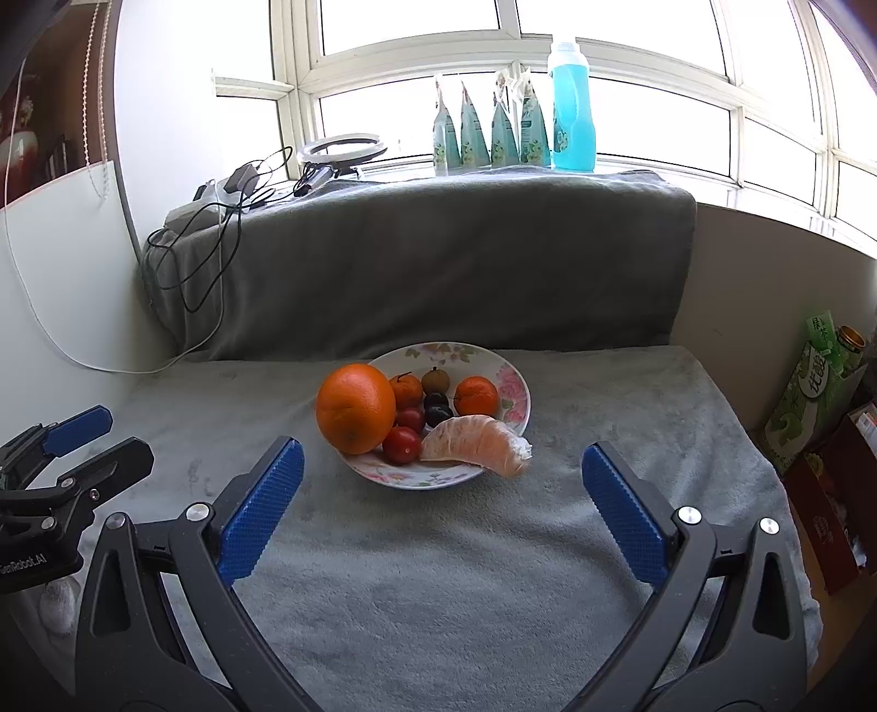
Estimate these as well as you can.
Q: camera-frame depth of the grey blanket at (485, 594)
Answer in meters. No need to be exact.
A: Maybe 0.17 m.
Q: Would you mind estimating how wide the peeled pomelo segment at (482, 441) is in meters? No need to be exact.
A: My estimate is 0.04 m.
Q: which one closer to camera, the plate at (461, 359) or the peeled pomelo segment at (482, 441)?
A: The peeled pomelo segment, I think.
